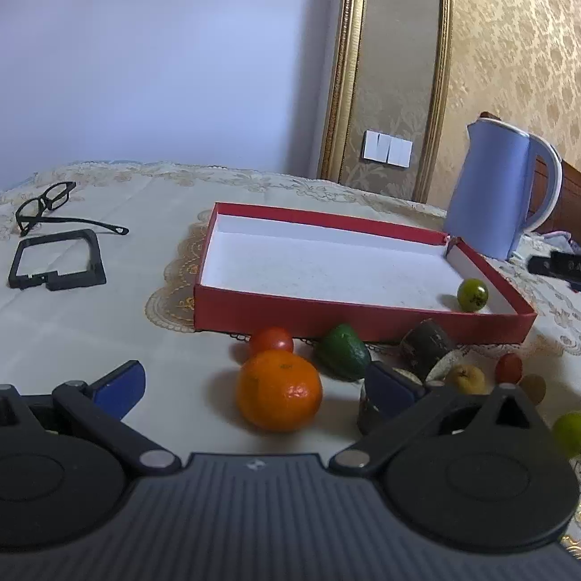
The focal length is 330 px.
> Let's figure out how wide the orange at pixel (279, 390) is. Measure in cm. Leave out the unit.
4.2
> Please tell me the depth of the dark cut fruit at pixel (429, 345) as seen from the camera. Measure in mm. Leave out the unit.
191
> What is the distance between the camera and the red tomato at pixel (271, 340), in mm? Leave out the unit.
190
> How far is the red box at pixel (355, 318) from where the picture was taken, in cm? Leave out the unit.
21.3
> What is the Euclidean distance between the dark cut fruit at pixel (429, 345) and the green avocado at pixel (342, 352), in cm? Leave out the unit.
6.0
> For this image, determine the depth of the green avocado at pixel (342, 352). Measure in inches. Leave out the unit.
7.5
